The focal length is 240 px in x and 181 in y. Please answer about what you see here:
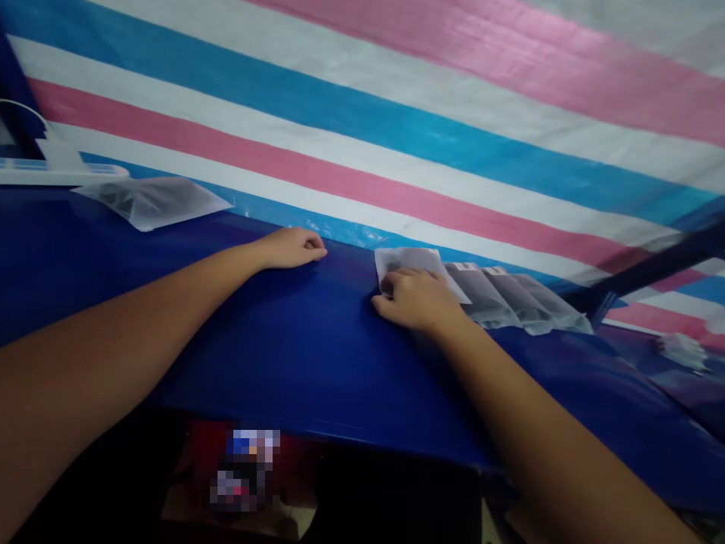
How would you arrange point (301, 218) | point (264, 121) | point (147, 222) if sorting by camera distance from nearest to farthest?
point (147, 222)
point (264, 121)
point (301, 218)

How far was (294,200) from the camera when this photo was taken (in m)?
0.471

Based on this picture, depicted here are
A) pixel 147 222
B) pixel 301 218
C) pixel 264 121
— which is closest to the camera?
pixel 147 222

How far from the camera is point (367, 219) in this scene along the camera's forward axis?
0.507 metres

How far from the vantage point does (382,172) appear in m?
0.421

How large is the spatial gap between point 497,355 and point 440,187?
0.359m

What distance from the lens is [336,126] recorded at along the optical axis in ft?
1.177

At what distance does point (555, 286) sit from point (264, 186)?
2.231ft

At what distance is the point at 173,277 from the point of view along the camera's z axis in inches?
7.60

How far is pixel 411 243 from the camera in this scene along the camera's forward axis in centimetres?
53.2

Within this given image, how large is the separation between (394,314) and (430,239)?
0.306 metres

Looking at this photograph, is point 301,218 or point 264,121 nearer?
point 264,121

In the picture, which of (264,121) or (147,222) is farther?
(264,121)

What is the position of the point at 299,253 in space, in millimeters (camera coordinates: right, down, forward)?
(-85, -33, 305)

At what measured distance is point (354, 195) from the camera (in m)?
0.446

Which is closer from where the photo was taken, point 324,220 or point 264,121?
point 264,121

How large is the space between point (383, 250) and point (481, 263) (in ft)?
0.836

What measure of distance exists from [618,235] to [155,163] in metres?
0.895

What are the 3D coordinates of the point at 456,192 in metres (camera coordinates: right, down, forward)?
(0.165, -0.190, 0.452)

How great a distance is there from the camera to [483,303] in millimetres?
388

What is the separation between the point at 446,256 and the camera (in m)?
0.574

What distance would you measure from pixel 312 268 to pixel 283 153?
10.68 inches

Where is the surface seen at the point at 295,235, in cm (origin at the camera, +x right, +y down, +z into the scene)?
(-9.2, -6.6, 30.8)
